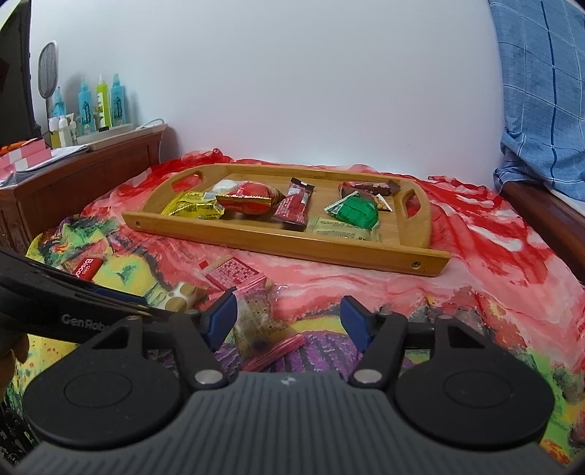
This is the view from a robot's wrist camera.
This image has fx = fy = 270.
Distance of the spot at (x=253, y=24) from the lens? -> I'd say 563mm.
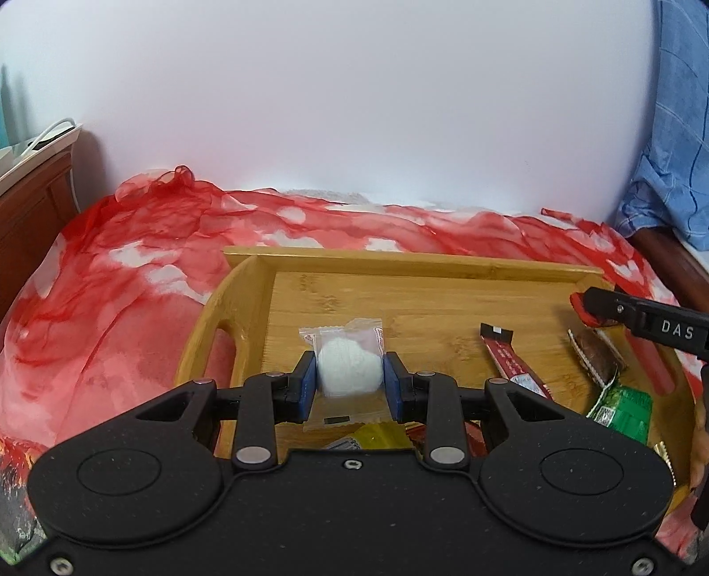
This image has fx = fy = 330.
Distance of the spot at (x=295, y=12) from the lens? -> I'd say 302mm.
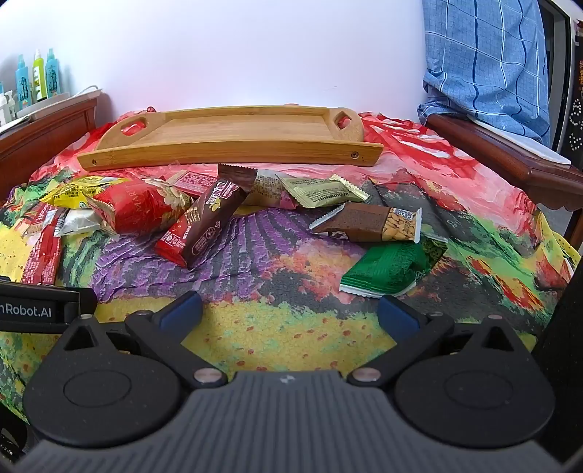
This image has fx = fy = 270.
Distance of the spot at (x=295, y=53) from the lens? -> I'd say 604mm.
